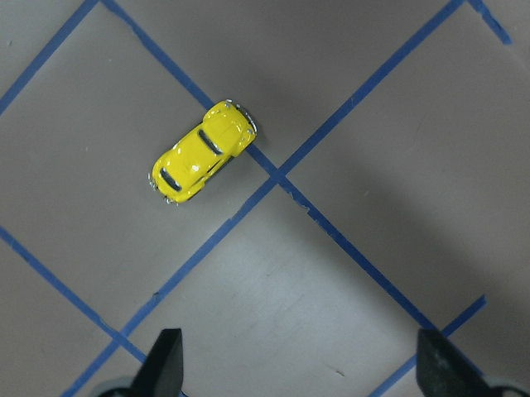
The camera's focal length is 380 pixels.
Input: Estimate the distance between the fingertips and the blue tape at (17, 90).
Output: Roughly 13.6 in.
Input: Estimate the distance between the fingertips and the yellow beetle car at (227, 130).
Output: Roughly 8.3 in.
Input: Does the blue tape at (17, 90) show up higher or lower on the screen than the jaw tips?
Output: Higher.
